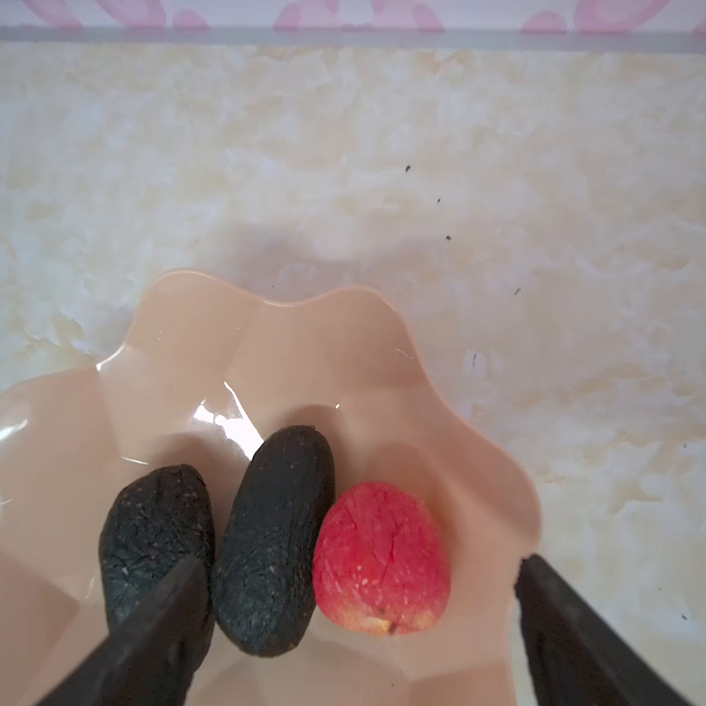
To move the bowl at column 229, row 366 farther from the middle of the picture, which way would it have to go, left or right?
left

Would tapping the bowl at column 229, row 366 from the left move it closer to the middle of the image?
yes

